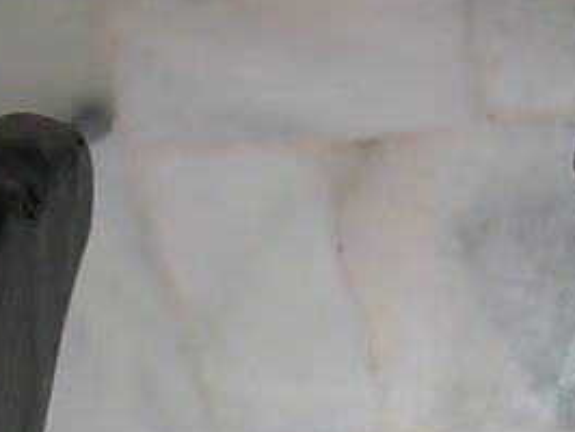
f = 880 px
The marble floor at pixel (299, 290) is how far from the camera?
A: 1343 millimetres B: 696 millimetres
B
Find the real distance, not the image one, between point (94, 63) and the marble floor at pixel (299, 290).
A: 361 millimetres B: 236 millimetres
B
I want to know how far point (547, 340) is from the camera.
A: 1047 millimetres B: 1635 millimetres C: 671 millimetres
C
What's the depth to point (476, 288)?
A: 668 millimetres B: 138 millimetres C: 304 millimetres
A
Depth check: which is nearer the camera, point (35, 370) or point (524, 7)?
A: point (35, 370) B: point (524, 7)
A
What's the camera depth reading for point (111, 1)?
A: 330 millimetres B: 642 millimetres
B
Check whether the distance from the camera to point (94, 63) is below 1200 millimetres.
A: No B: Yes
B
